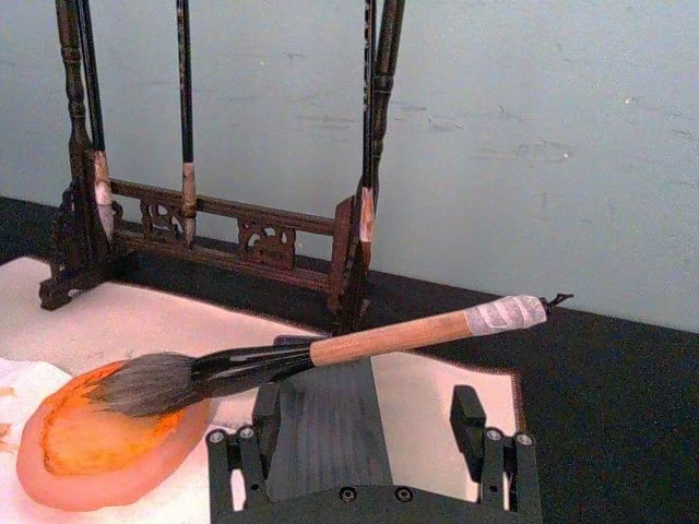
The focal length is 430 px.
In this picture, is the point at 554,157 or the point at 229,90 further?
the point at 229,90

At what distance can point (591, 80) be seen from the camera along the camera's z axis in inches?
14.79

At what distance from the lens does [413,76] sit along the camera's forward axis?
415mm

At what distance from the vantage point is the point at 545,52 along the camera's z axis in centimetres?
37.7

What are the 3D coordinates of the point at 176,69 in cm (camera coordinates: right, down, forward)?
(-19.2, -21.8, 48.1)

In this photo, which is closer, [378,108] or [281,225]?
[378,108]

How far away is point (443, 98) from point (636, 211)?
21.2 cm

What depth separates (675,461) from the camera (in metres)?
0.276

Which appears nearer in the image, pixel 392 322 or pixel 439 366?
pixel 439 366

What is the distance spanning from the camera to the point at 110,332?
1.144 ft

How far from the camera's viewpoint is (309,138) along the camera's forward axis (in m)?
0.468

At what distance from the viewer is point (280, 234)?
0.334 m

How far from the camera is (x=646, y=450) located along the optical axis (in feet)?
0.924

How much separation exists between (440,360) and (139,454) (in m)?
0.221

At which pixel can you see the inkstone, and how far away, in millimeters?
(97, 441), 225 millimeters

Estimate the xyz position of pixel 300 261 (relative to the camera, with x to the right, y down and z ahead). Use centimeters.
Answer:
(-5.5, -0.1, 51.1)

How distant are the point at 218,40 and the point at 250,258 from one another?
263mm

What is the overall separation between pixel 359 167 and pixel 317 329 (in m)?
0.188
